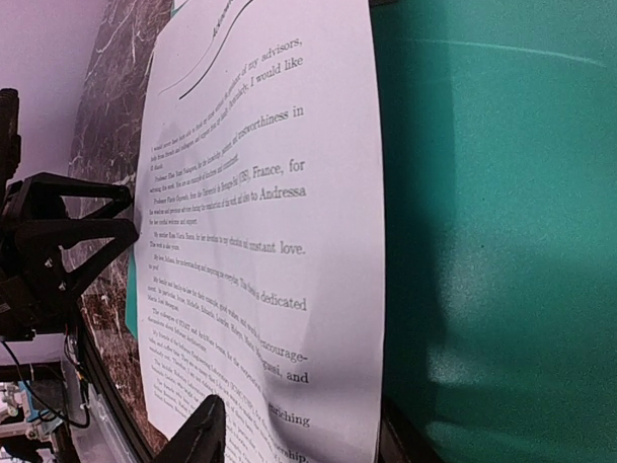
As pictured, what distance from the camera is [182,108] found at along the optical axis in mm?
177

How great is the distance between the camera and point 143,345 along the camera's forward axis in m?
0.219

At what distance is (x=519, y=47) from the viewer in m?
0.069

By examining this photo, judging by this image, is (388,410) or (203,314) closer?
(388,410)

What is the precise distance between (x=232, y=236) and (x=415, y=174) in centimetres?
7.2

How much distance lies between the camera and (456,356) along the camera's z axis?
0.263 ft

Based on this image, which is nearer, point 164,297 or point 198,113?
point 198,113

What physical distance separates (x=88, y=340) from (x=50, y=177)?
267mm

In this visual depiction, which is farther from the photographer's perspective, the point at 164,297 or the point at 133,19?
the point at 133,19

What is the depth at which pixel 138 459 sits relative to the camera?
260 mm

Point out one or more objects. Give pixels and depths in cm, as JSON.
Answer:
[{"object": "sheet", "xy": [256, 247], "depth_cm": 11.3}, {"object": "folder", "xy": [509, 247], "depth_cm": 7.3}]

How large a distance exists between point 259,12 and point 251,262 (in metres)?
0.095

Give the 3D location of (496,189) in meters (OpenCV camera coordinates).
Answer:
(0.046, -0.010, 0.075)

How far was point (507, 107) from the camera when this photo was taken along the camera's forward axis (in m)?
0.073

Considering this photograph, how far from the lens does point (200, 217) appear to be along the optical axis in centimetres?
15.7

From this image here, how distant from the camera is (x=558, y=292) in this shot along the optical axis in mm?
64

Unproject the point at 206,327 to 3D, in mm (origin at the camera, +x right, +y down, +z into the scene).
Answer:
(-48, 46, 156)
